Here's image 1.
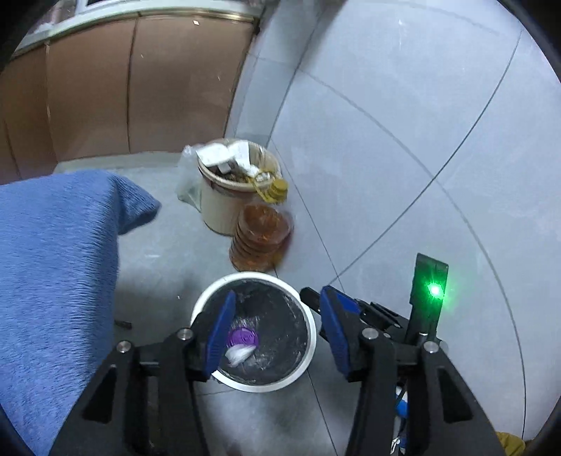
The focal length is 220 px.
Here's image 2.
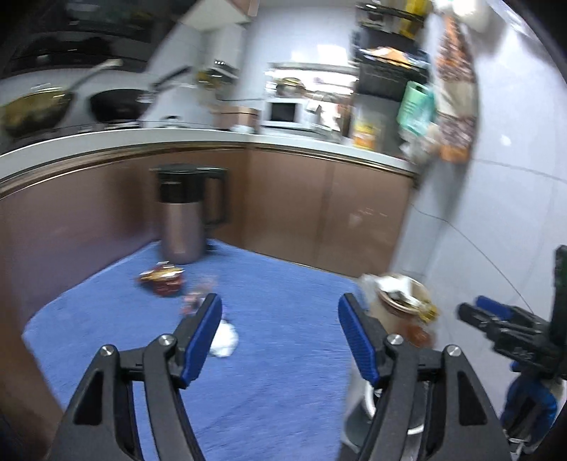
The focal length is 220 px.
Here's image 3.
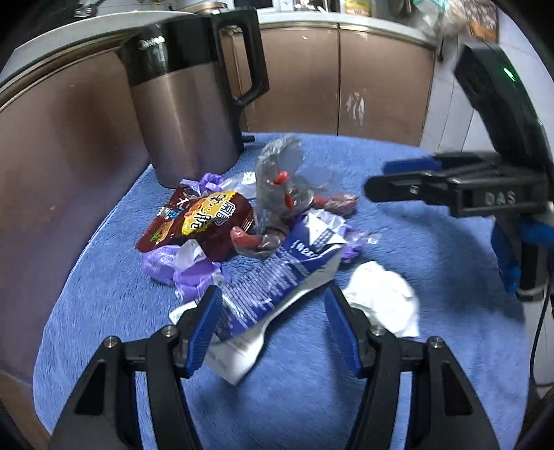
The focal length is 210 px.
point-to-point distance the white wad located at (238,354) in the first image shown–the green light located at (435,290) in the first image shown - 485 mm
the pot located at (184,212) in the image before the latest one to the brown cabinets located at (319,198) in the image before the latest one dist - 782 mm
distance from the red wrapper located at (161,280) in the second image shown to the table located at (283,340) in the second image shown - 267 mm
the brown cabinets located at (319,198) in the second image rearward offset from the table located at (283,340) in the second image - 770 mm
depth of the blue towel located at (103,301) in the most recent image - 168 mm
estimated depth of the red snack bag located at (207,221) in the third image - 174 mm
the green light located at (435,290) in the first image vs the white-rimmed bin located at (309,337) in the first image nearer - The green light
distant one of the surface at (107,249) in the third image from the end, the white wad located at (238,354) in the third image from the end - The white wad located at (238,354) in the third image from the end
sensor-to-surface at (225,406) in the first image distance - 451 mm
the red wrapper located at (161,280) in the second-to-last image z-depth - 390 mm
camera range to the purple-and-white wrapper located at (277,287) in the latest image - 135 mm
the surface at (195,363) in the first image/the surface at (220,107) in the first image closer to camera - The surface at (195,363) in the first image
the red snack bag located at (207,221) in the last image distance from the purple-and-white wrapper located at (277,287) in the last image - 83 mm
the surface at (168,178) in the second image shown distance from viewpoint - 434 mm
